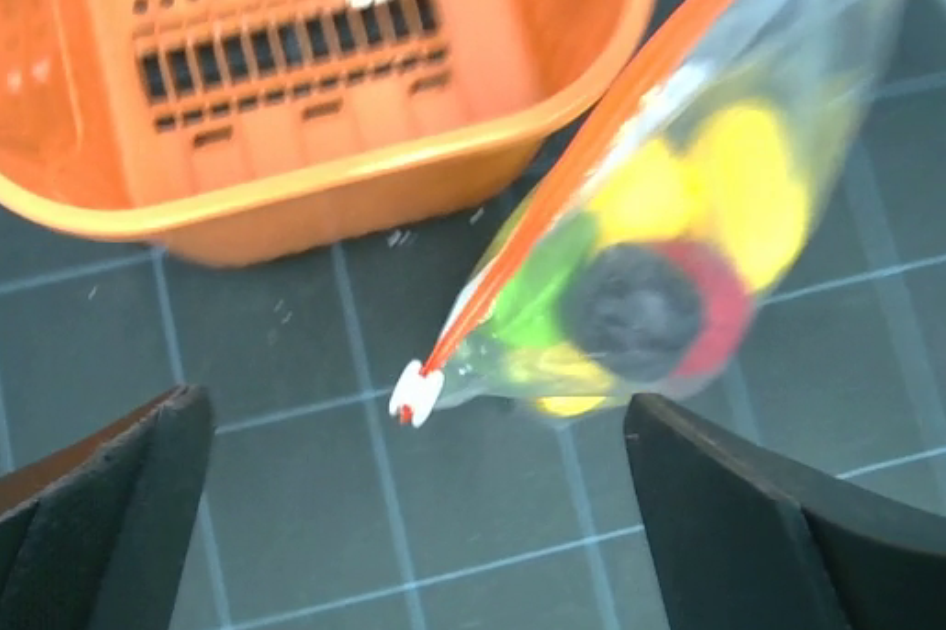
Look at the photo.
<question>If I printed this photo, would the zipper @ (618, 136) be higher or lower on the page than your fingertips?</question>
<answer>higher</answer>
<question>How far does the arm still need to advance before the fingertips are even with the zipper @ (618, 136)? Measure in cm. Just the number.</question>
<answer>9.6</answer>
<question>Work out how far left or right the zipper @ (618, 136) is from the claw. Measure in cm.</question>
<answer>right 5.8</answer>
